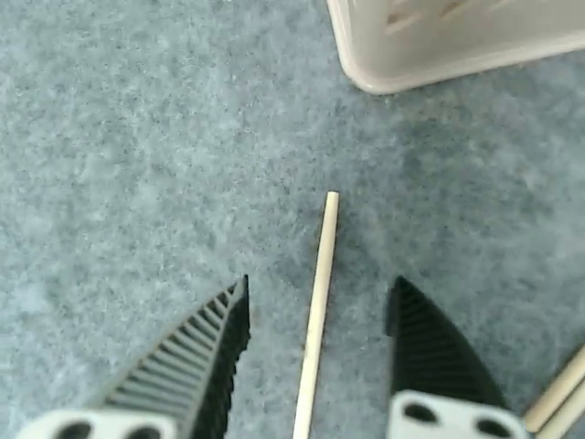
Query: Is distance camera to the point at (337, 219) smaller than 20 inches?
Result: Yes.
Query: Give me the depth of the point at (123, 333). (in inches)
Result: 6.6 inches.
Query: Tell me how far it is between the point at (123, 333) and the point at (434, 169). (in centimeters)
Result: 13.6 centimeters.
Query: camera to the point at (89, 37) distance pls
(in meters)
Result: 0.176 meters.
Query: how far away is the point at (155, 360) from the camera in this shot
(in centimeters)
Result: 8.9 centimeters.
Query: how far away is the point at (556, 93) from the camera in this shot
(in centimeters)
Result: 14.8 centimeters.
